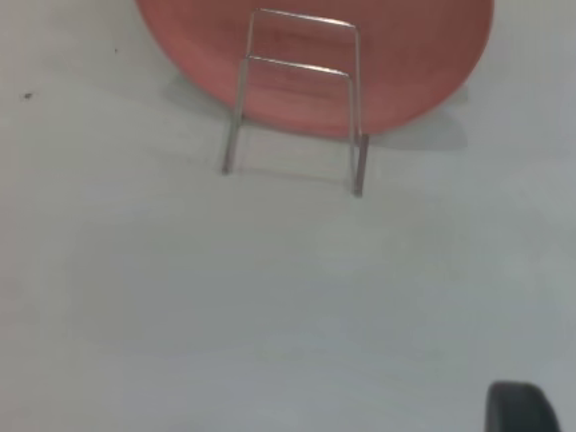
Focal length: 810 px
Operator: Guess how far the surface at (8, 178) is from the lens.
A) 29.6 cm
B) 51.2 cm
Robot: B)
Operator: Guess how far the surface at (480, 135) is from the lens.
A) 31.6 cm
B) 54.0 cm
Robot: B)
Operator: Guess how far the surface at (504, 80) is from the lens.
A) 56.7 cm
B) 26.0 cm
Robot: A)
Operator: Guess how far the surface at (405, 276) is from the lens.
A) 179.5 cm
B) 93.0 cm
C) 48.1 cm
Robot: C)
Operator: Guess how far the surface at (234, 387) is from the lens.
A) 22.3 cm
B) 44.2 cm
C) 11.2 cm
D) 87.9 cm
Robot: B)
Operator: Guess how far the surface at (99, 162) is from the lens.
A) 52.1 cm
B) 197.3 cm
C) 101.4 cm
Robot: A)
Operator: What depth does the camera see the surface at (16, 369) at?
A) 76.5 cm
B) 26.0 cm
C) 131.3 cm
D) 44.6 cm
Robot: D)
